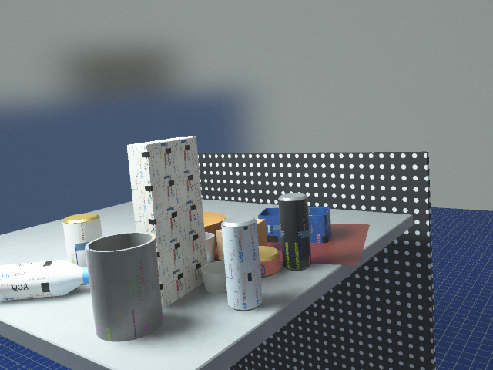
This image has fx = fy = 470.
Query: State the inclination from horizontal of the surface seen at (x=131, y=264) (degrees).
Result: 90 deg.
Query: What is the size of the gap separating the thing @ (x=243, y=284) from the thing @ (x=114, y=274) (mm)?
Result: 98 millimeters.
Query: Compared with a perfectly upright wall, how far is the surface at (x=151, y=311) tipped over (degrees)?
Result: 1 deg.
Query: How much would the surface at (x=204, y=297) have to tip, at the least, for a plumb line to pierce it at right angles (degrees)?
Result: 0 deg.
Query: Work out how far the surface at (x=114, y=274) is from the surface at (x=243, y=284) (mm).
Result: 186 millimeters.
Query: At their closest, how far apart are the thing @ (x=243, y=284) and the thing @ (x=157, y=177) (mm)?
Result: 88 millimeters.
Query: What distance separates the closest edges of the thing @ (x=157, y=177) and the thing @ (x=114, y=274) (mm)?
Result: 13 millimeters.
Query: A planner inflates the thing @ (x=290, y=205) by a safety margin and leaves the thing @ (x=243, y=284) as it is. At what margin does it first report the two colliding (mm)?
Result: 127 millimeters.
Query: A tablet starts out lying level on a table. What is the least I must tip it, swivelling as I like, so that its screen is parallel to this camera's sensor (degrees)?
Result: 81 deg.
